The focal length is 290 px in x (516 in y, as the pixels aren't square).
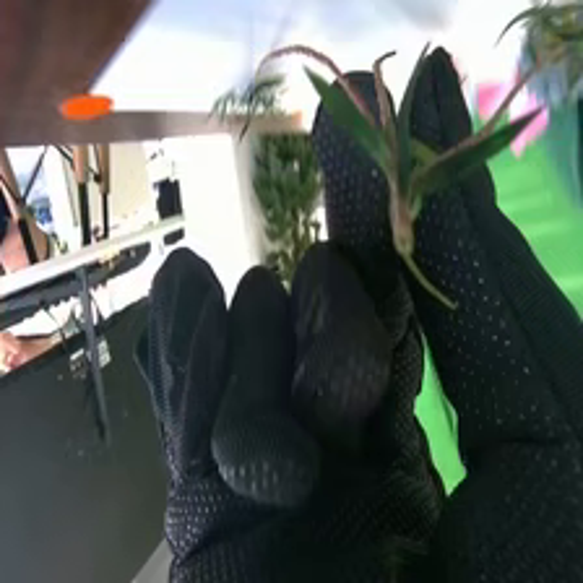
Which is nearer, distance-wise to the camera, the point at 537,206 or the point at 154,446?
the point at 154,446

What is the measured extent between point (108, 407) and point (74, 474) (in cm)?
9.0

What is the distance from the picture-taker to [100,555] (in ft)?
1.978

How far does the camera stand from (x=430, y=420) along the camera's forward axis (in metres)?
1.323

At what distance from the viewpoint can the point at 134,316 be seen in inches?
27.14

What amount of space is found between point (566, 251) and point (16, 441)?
1.482m

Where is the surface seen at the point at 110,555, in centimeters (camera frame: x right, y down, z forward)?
(-38.9, 31.8, 61.7)

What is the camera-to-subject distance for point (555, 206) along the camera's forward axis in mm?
953

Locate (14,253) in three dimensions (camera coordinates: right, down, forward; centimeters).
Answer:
(-66.6, -4.8, 69.4)

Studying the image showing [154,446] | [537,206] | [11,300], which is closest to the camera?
[11,300]

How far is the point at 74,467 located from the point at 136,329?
0.640 feet

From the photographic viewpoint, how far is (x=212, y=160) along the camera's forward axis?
285.9cm

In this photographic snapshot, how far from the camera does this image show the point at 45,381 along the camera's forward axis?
556mm

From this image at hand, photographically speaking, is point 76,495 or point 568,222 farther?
point 568,222

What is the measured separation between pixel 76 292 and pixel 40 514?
236mm

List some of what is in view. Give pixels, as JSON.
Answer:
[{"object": "reddish-green sprig", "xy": [422, 170]}, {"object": "leafy sprig", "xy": [448, 167]}]

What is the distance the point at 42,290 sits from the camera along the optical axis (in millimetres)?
542

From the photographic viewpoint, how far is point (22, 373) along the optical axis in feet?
1.747
